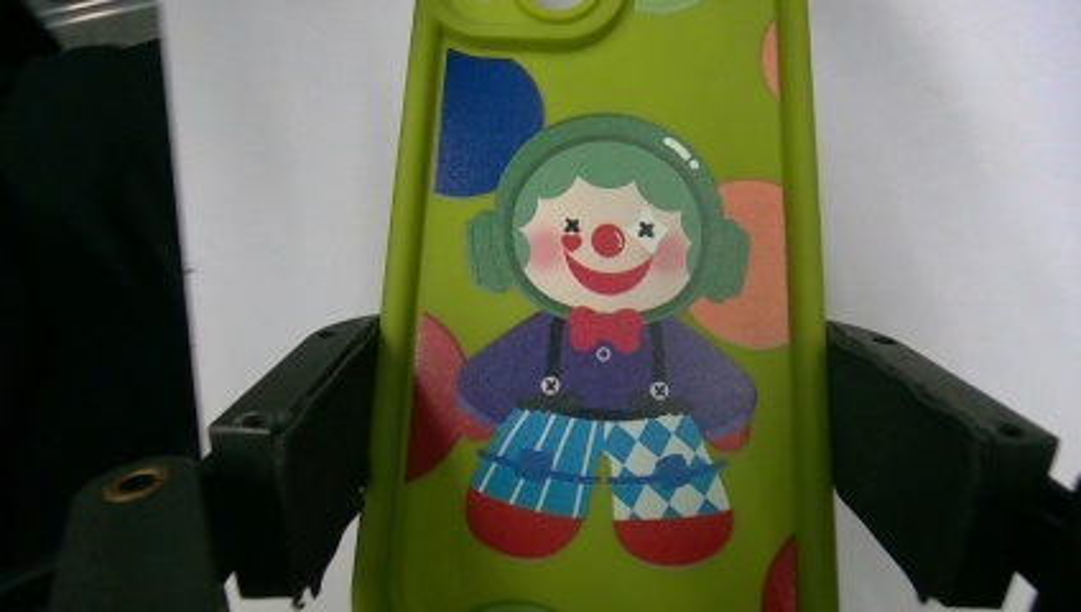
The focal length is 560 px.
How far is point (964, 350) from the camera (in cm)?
16.8
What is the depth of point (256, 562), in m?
0.061
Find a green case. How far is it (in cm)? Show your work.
Position in the image: (602, 439)
Edge pixels: (383, 306), (822, 306)
Span in pixels = 822 - 383 = 439 px
Actual span ≈ 6.5 cm
Depth = focal length * actual span / span in pixels = 560 * 6.5 / 439 = 8.3 cm
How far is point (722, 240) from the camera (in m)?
0.085
